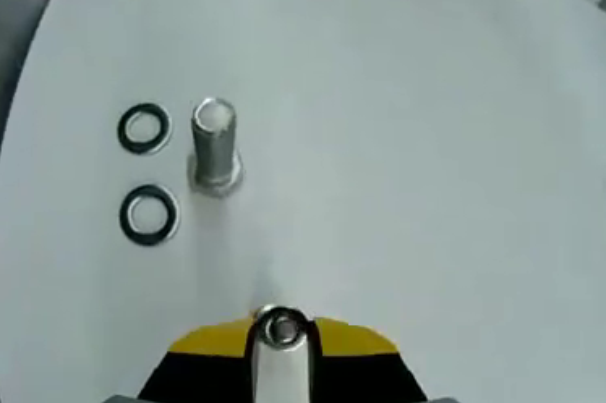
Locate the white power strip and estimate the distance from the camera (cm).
I can't spot any white power strip.
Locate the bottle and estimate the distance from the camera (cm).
I can't tell, because I don't see any bottle.
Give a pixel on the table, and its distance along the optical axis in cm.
[456, 106], 25.4 cm
